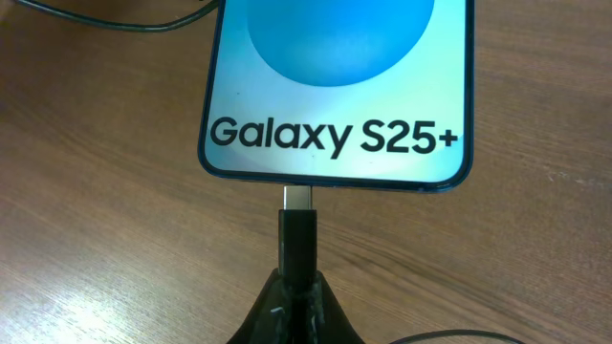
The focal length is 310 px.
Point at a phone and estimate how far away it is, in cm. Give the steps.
Pixel: (338, 103)
Endpoints: (206, 93), (472, 96)
Span in pixels = √((472 − 206)² + (96 − 93)²) = 266 px
Real span ≈ 7.7 cm
Distance = focal length × real span ÷ span in pixels = 310 × 7.7 ÷ 266 = 9.0 cm
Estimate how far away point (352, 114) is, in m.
0.09
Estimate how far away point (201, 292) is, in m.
0.35
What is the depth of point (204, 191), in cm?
38.8
